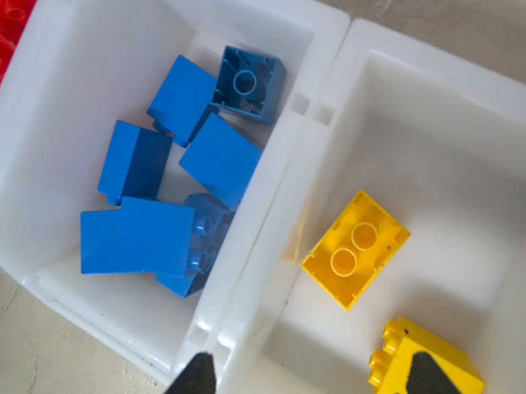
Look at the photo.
**If this image were projected onto a thin translucent screen, which side of the yellow brick @ (364, 238) would the small blue lego @ (253, 75) seem to be on, left or right, to someone standing behind the screen?**
right

**Suppose the small blue lego @ (253, 75) gets carried past the yellow brick @ (364, 238) to its far side. Would it go right or left across the image?**
right

**If only the right half of the picture were kept, would the blue brick @ (180, 108) be cropped out?**
yes

